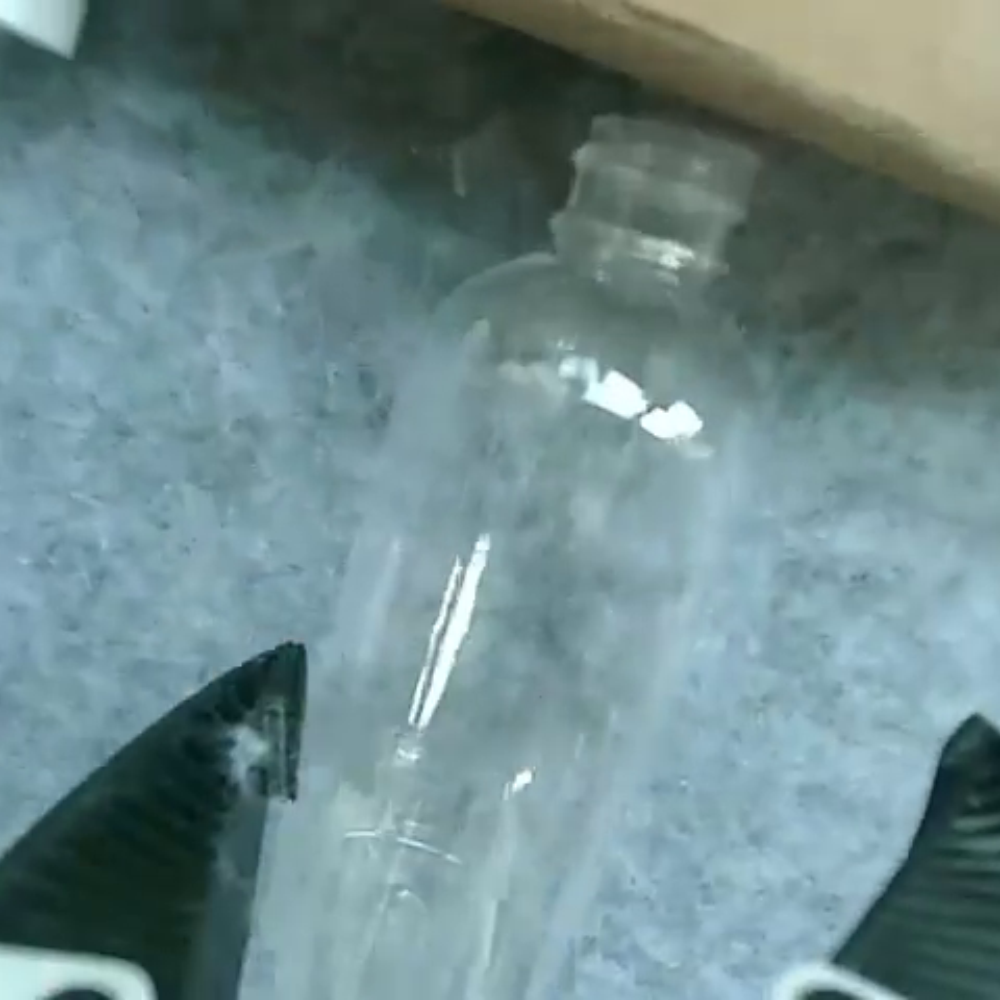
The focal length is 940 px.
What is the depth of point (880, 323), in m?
0.12
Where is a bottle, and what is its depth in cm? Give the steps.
Pixel: (557, 473)
Edge pixels: (364, 527), (682, 624)
Apparent size = sqrt((682 - 364)^2 + (624 - 527)^2) = 332 px
Real size: about 4.8 cm
Depth = focal length * real size / apparent size = 940 * 4.8 / 332 = 13.6 cm
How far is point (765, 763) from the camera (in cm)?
14.2
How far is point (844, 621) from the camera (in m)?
0.14
